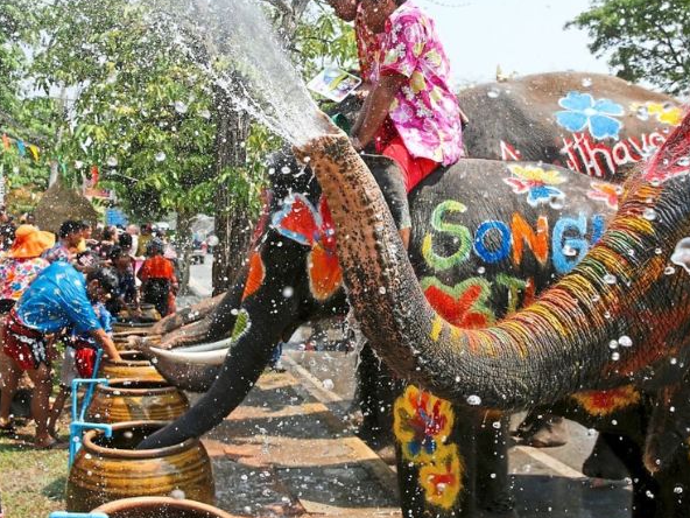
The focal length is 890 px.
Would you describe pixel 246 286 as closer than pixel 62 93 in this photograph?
Yes

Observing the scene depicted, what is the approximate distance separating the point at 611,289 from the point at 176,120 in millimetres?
6450

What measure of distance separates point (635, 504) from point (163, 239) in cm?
869

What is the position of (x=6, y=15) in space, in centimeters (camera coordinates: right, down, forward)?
(-591, -424, 1540)

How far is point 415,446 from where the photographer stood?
4.09m

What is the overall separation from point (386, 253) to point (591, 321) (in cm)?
60

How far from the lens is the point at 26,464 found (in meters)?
5.98

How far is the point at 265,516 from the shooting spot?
4.91 meters

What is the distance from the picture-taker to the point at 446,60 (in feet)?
14.2

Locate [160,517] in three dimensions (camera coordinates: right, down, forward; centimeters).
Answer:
(-60, 83, 286)

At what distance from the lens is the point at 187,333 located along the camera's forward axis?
5.30m

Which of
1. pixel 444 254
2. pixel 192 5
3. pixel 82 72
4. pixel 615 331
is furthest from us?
pixel 82 72

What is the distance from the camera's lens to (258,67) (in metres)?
3.76

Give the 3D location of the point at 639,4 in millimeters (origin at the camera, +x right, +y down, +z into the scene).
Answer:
(6146, -5325, 18947)

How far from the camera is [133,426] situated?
3880mm

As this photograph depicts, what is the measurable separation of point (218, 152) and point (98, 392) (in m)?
4.04

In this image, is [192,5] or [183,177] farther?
[183,177]

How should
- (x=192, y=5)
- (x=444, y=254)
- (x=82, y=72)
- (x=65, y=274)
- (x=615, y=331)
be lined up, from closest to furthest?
(x=615, y=331)
(x=444, y=254)
(x=192, y=5)
(x=65, y=274)
(x=82, y=72)

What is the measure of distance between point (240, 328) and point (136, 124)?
378 centimetres

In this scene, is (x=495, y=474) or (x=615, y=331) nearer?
(x=615, y=331)

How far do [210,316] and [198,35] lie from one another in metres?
1.80

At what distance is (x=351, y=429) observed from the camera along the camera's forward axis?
7.08 metres

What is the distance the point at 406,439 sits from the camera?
4111mm
